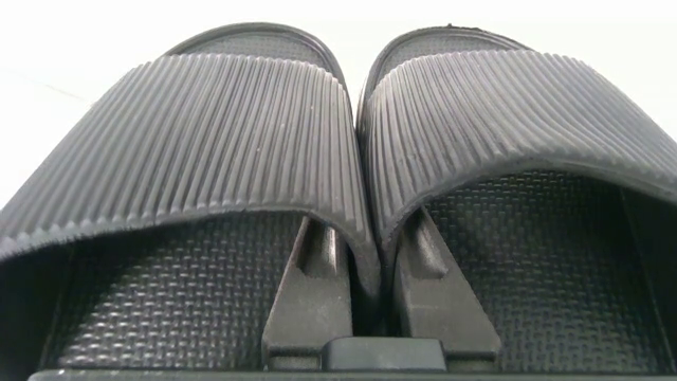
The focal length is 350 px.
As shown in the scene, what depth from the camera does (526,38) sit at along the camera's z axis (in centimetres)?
30.9

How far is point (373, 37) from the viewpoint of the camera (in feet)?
1.062
